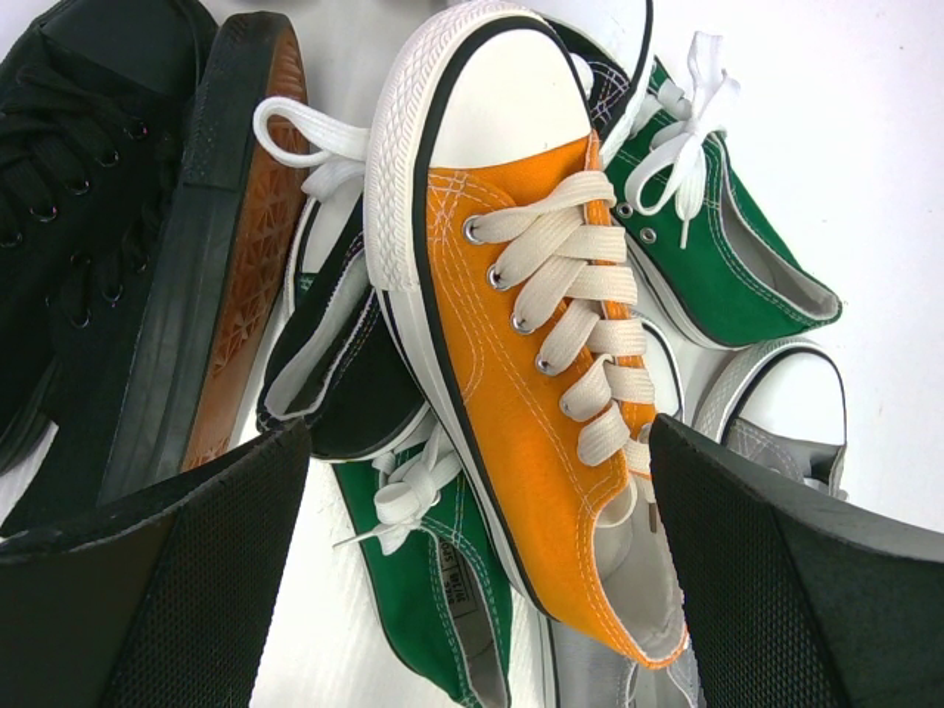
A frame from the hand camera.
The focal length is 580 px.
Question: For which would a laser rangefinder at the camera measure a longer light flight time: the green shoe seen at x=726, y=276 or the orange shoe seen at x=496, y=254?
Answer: the green shoe

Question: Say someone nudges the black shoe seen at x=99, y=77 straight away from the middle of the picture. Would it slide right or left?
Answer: left

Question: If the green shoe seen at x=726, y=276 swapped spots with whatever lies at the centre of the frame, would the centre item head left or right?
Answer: right

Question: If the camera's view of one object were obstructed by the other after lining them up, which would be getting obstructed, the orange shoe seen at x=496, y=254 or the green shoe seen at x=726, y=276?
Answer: the green shoe

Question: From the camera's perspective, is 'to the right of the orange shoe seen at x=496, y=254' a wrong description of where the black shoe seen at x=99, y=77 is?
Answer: yes

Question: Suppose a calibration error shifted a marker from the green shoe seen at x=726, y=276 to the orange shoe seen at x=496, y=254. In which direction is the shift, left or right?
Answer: left

